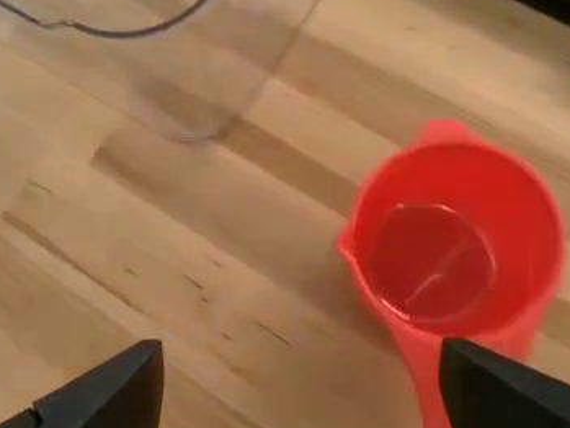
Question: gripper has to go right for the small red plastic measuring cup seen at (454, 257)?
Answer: Yep.

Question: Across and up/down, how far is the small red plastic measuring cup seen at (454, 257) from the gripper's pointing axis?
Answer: 3.2 inches to the right, 1.0 inches down.

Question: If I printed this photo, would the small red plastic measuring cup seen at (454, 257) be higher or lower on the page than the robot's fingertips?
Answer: Higher.

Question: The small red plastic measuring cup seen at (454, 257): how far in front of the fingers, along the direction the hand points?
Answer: 5.3 inches.

